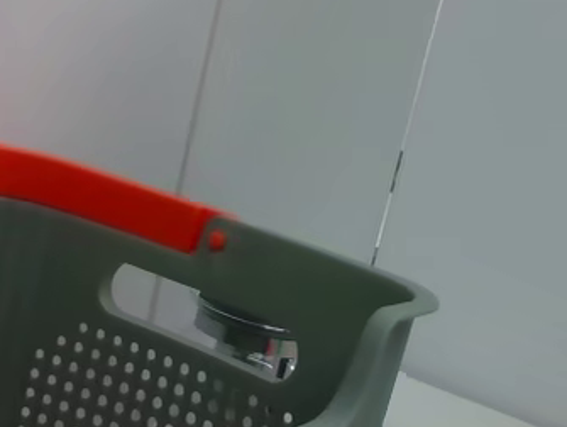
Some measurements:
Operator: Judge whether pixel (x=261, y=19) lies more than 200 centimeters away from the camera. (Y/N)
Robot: N.
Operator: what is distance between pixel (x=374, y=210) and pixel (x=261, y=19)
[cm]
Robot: 31.7 centimeters.
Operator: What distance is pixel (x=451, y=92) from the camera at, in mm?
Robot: 992 millimeters.
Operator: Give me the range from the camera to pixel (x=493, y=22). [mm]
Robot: 972 millimeters.
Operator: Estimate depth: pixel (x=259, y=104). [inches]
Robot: 29.7 inches.
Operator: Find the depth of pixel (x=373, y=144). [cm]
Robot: 94.8 centimeters.
